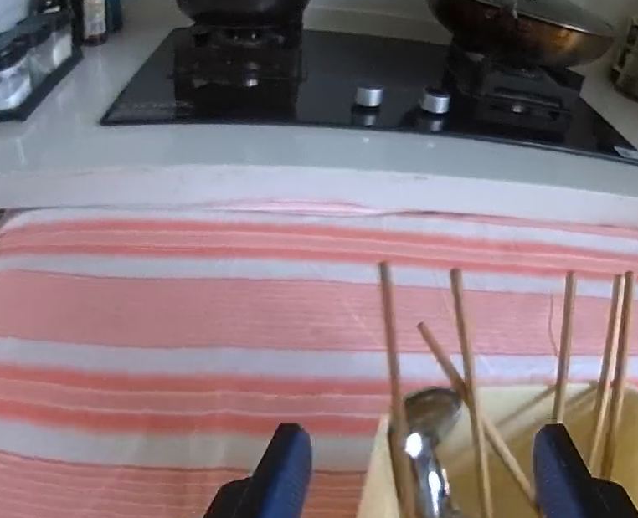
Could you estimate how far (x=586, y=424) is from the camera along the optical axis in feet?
0.80

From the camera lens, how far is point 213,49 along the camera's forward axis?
0.68 m

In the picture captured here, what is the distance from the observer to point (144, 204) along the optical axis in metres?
0.53

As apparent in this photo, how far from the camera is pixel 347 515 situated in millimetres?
304

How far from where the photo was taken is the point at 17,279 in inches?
17.50

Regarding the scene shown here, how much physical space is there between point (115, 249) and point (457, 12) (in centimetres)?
54.9

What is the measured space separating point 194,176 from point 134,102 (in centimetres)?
19.1

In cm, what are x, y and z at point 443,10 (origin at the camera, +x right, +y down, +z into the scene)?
(16.8, -37.3, 69.0)

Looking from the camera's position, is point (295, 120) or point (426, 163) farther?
point (295, 120)

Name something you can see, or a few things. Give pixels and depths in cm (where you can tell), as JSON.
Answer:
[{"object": "pink-and-white striped cloth", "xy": [130, 385], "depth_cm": 36.9}, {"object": "black gas hob", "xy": [373, 93], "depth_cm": 62.4}, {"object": "lidded wok", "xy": [520, 13]}, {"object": "steel ladle", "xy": [428, 442], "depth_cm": 22.7}]

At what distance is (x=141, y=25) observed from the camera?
0.92 m

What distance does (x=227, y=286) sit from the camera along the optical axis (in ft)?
1.50

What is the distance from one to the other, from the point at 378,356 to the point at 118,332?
0.717 ft

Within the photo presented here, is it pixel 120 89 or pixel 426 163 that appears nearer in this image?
pixel 426 163

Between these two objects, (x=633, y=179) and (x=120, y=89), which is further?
(x=120, y=89)

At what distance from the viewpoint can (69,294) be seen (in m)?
0.43

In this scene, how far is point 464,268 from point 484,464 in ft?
0.95

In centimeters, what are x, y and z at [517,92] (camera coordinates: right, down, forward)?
(29.1, -26.1, 72.1)
